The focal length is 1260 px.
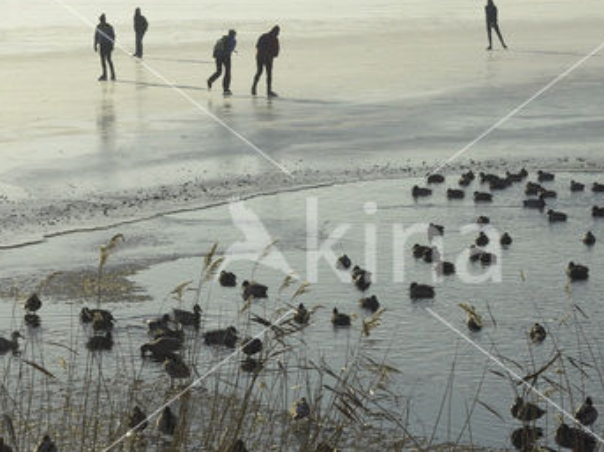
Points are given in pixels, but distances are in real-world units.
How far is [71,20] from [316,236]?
43780 mm

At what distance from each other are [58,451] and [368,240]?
660 cm

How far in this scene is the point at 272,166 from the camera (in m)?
17.3

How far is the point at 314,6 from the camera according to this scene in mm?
62910

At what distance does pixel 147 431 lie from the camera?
708cm

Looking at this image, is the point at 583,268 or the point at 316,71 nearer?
the point at 583,268

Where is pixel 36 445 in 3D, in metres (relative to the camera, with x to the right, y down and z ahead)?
(-1.50, 1.25, 7.17)

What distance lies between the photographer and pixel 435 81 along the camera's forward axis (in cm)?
2714

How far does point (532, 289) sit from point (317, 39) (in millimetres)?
29589

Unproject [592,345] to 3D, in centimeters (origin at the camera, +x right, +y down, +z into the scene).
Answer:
(211, 87, 902)

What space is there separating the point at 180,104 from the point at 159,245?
37.8 ft

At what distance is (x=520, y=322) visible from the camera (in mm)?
9757

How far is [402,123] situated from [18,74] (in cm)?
1305

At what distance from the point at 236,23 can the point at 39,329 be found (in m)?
40.0

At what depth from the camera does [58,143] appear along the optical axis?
781 inches

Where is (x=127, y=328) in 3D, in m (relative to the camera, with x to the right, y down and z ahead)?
(-1.34, 0.79, 9.78)

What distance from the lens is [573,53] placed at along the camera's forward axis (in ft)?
108

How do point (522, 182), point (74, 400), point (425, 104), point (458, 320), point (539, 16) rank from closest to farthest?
point (74, 400)
point (458, 320)
point (522, 182)
point (425, 104)
point (539, 16)

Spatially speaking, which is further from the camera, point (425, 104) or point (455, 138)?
point (425, 104)

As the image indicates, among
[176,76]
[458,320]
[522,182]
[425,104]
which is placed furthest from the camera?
[176,76]

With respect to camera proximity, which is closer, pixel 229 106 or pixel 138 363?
pixel 138 363

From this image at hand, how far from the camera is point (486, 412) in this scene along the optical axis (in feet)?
25.8

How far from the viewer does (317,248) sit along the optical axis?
12.6m
